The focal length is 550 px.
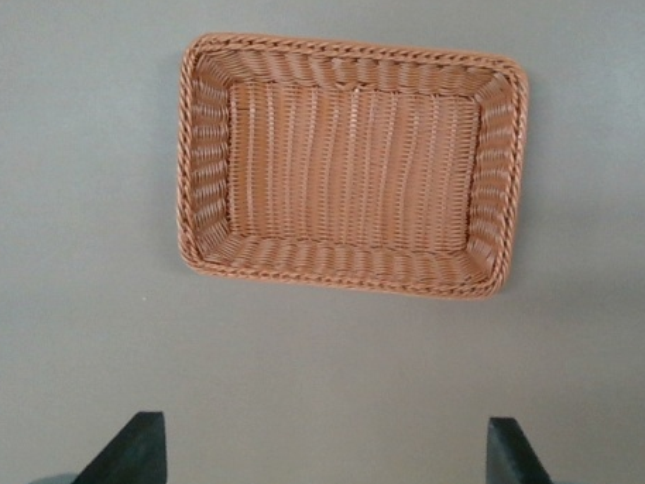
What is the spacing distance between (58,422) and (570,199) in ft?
2.19

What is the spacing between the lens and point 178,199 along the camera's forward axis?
1.891ft

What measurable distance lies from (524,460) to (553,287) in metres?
0.53

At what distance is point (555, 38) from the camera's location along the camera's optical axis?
1.840ft

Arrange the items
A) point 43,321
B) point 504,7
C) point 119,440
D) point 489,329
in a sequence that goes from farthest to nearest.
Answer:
point 43,321
point 489,329
point 504,7
point 119,440

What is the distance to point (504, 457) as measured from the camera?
127 mm

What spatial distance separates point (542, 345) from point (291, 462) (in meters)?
0.33

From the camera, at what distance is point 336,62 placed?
548 mm

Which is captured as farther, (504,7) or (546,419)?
(546,419)

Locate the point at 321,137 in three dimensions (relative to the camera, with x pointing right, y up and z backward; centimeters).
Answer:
(-0.1, 11.5, -60.3)

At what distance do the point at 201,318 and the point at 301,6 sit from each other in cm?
36.8

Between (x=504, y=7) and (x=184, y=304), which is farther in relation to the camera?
(x=184, y=304)

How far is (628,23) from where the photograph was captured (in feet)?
1.80

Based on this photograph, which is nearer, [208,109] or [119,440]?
[119,440]

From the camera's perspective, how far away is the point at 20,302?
675mm

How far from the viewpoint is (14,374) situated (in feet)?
2.27

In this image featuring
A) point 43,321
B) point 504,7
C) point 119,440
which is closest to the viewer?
point 119,440

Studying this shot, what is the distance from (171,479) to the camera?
0.69 meters

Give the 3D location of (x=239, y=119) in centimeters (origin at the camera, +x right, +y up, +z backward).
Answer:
(-9.1, 13.6, -61.1)

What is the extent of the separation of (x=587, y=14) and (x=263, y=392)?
55.7 centimetres

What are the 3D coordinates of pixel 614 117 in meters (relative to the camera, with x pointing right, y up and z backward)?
(0.315, 0.134, -0.567)

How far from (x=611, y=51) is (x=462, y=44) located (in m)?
0.16

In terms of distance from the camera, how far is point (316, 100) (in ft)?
1.96
